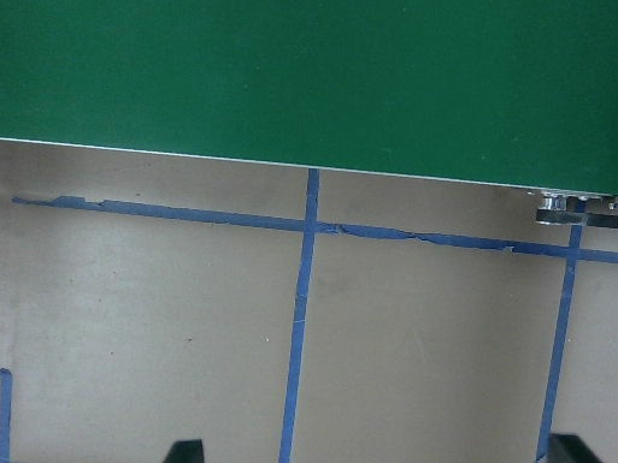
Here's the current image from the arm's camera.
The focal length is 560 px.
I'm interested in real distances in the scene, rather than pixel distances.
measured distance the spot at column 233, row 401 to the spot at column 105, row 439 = 118 mm
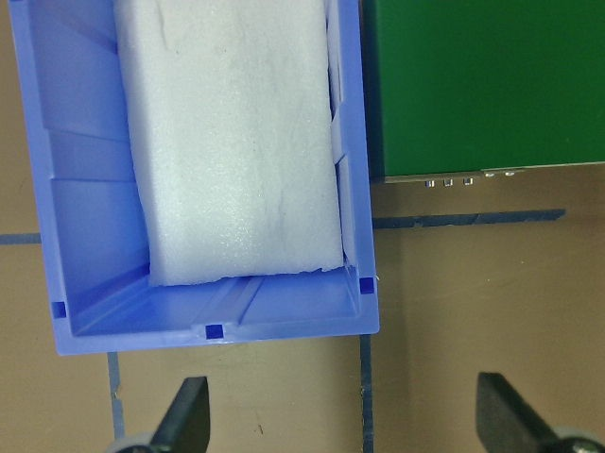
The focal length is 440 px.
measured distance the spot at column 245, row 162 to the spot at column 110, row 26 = 157 mm
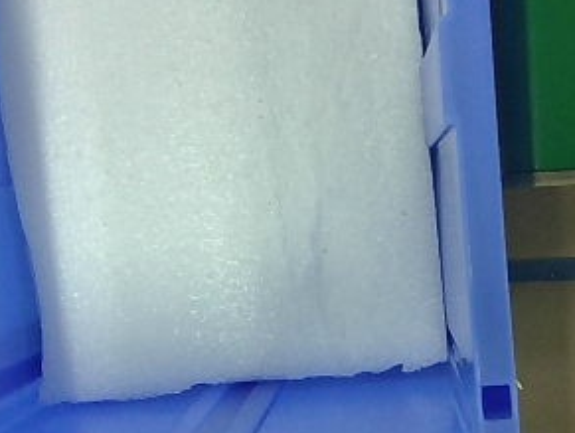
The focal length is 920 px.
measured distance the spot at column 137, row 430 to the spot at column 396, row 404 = 96 mm
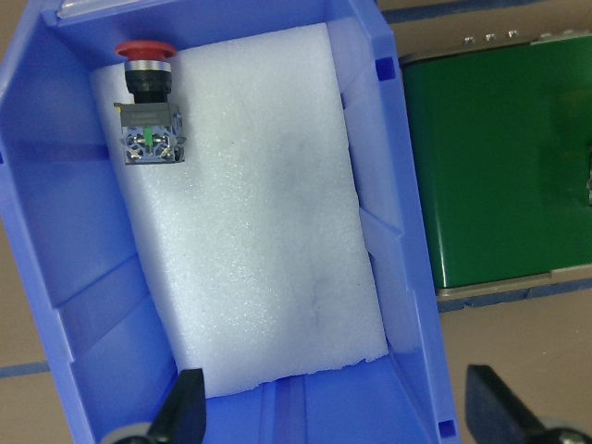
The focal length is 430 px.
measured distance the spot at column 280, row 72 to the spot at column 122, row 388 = 239 mm
